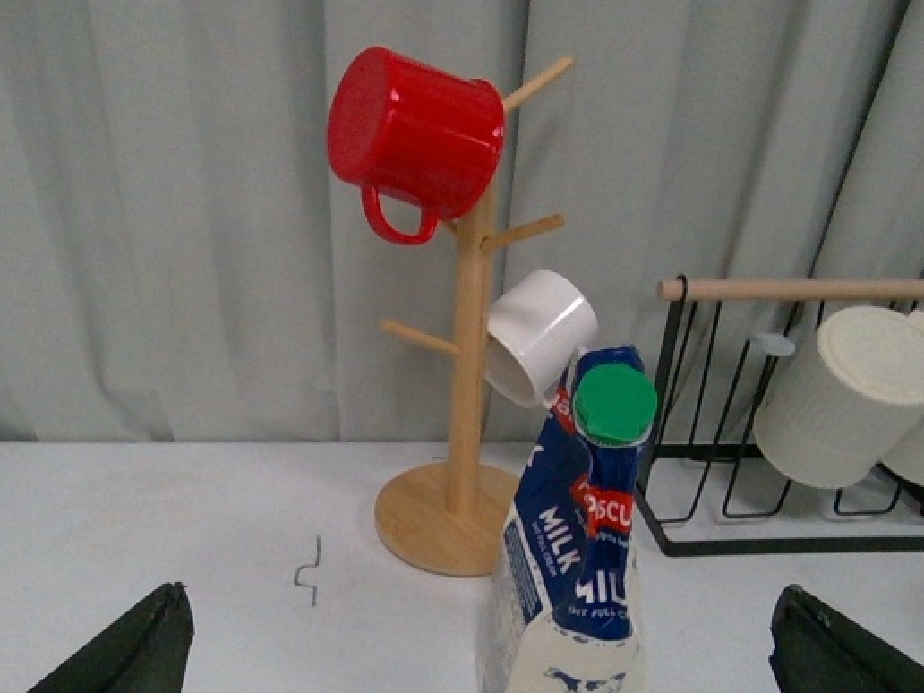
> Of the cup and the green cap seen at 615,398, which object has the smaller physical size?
green cap
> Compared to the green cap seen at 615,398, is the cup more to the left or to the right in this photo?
left
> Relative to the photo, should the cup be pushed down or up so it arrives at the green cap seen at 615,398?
down
